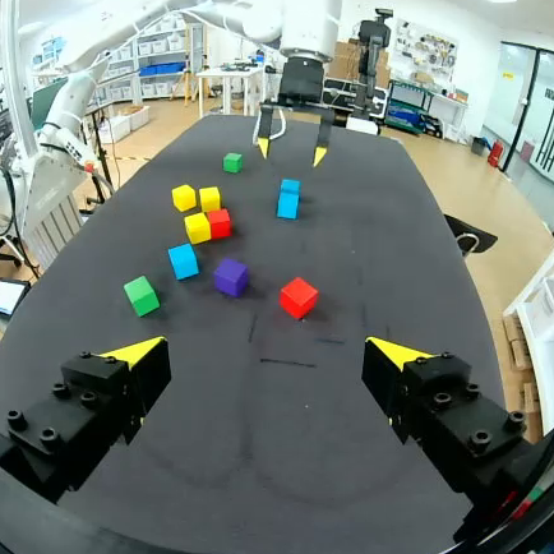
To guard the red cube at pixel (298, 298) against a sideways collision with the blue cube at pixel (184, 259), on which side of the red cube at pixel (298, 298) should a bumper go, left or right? left
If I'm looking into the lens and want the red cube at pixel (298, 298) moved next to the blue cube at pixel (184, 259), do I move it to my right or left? right
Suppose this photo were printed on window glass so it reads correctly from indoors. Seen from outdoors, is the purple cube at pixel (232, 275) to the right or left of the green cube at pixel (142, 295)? left
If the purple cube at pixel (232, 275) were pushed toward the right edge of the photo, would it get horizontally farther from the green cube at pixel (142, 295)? yes
